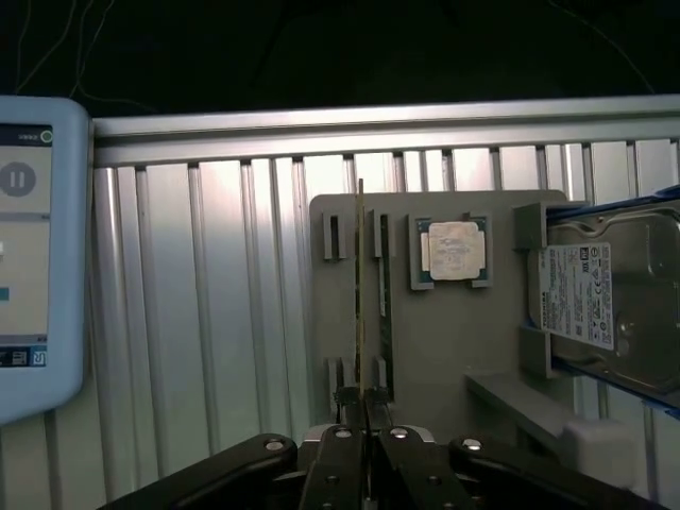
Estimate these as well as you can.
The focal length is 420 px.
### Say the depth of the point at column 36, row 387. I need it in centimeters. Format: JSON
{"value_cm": 27}

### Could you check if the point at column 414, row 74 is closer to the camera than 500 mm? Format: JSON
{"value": false}

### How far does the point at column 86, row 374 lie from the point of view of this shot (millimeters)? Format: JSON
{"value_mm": 312}

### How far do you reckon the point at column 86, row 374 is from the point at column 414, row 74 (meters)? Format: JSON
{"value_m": 1.13}

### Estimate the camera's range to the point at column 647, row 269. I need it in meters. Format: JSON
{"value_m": 0.21}

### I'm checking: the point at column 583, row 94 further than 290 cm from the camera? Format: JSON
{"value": false}

